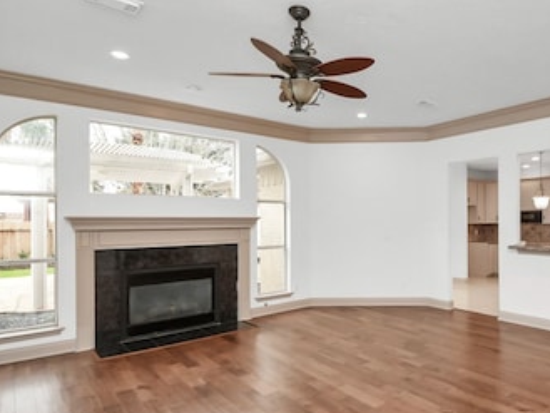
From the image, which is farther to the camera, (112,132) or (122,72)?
(112,132)

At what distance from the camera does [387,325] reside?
5.02 metres

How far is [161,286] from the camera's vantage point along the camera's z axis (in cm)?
542

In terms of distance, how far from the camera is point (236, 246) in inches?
230

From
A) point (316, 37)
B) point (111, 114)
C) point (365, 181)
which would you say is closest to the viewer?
point (316, 37)

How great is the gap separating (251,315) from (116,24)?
4.02 meters

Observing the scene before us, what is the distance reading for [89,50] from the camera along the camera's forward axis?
12.9ft

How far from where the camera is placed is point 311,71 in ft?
8.68

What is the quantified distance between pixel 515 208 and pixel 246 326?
4.01 metres

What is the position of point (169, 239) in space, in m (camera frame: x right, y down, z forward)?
(-1.21, 0.43, 5.44)

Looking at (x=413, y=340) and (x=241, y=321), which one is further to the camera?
(x=241, y=321)

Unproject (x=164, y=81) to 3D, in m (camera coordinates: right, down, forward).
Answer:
(-1.06, -1.32, 4.58)

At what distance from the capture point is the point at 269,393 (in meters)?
3.34

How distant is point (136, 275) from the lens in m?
5.27

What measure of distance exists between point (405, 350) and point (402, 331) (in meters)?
0.68

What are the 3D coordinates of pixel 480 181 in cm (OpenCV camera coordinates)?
(522, -63, 903)

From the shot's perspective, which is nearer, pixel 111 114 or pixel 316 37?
pixel 316 37

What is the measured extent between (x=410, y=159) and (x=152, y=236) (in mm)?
3827

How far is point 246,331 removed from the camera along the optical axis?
5.33m

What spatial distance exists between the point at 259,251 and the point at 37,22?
3747mm

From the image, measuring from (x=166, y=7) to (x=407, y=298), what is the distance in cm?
504

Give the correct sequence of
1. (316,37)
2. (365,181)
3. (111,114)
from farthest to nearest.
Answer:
(365,181) → (111,114) → (316,37)

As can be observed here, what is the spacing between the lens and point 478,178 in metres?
9.35
